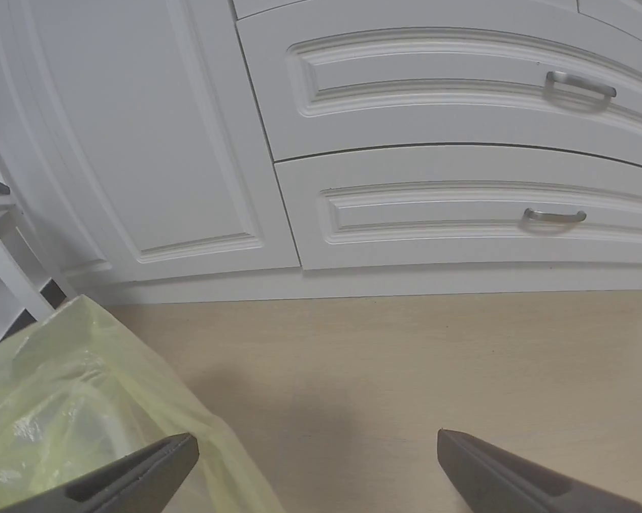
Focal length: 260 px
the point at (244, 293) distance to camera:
20.4 inches.
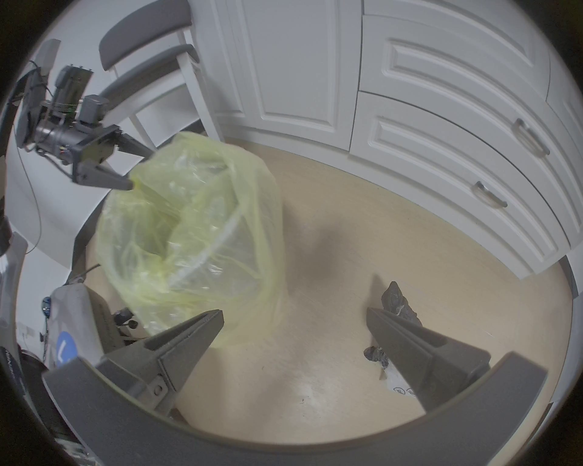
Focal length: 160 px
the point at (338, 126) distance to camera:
15.0 inches.
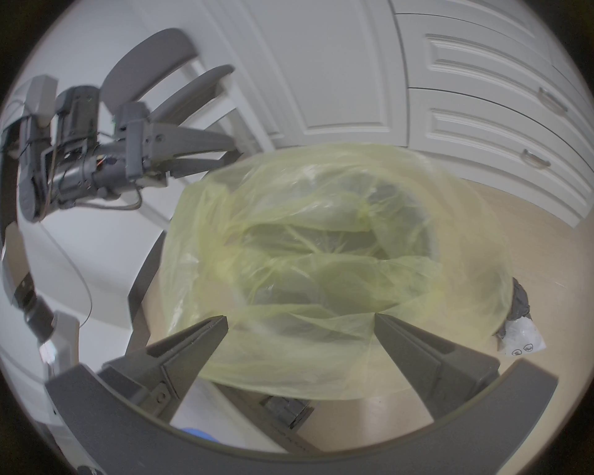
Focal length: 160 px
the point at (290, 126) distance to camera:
20.6 inches.
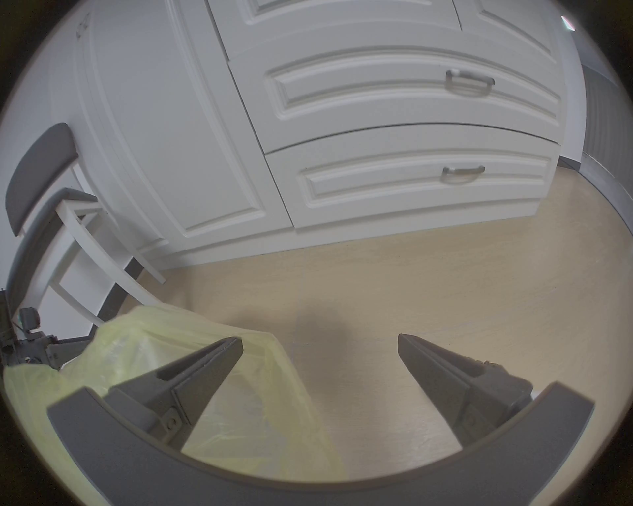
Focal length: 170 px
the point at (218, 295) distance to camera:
17.2 inches.
